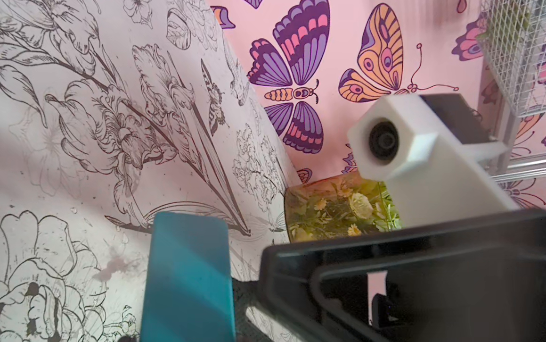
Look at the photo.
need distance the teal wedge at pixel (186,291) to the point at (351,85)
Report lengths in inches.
I'd say 25.0 inches.
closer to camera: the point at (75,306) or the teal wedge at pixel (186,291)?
That's the teal wedge at pixel (186,291).
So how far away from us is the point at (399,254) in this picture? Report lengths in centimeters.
10.2 centimeters.
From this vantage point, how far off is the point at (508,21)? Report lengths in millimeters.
Around 537 millimeters.
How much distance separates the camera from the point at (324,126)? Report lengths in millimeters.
About 769 millimeters from the camera.
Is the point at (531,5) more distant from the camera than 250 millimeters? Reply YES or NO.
YES
